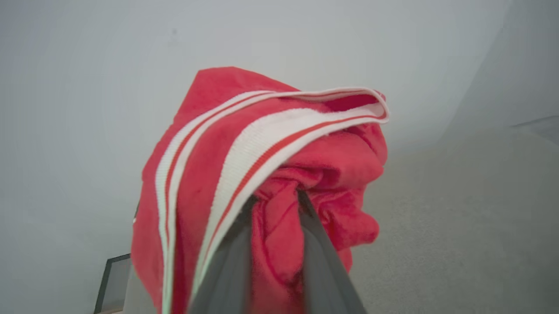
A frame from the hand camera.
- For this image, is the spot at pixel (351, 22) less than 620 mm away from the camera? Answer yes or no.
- Yes
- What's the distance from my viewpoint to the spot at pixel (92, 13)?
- 12.3 in
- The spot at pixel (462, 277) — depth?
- 13.3 in
